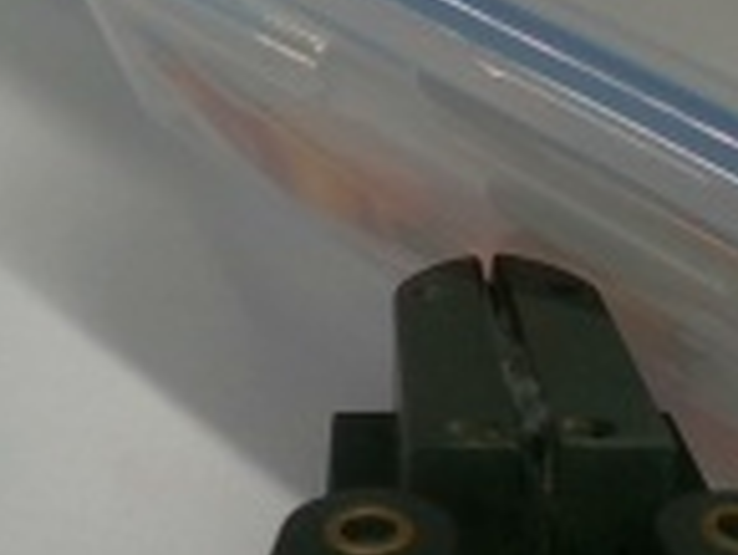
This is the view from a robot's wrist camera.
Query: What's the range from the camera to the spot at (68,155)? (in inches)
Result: 7.6in
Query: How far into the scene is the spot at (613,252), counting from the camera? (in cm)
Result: 11.3cm
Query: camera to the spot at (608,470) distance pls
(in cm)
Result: 7.7cm
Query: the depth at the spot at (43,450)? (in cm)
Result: 16.6cm
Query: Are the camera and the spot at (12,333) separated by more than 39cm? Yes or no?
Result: no
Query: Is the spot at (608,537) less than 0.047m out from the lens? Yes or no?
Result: no
